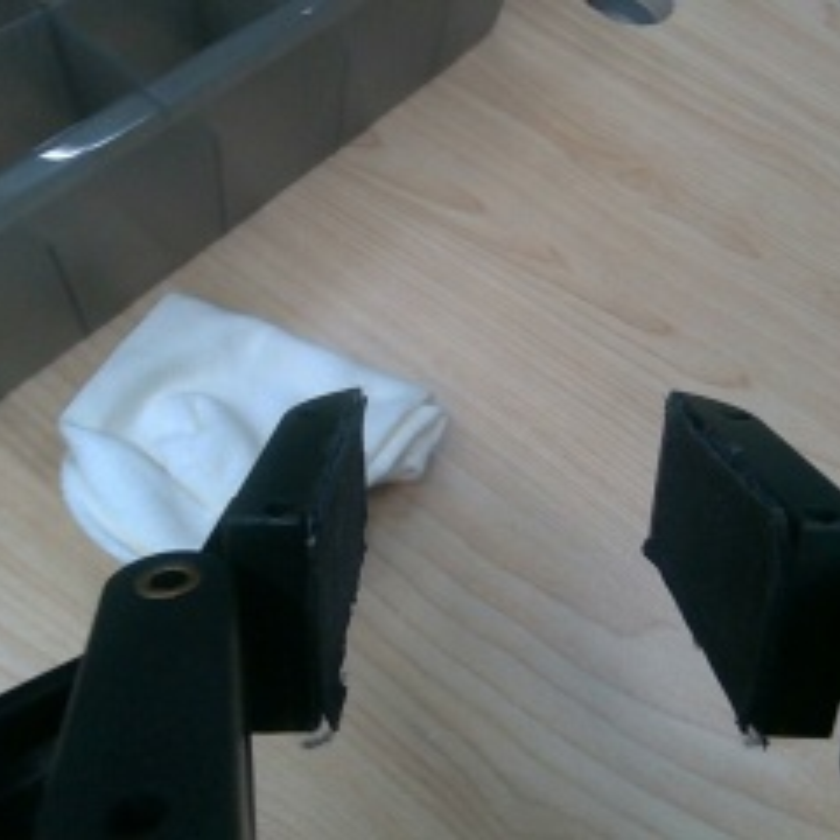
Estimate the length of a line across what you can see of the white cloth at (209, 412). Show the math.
Physical size ≈ 8.6 cm
Endpoints: (64, 456), (365, 365)
Size in pixels = √((365 − 64)² + (456 − 365)²) = 314 px
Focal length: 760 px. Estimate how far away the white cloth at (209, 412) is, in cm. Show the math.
Distance = focal length × physical size / size in pixels = 760 × 8.6 / 314 = 20.8 cm
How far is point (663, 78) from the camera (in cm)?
34.2
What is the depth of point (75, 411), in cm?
20.0
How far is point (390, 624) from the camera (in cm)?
21.7
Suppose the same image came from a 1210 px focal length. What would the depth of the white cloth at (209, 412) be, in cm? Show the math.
Distance = focal length × physical size / size in pixels = 1210 × 8.6 / 314 = 33.1 cm
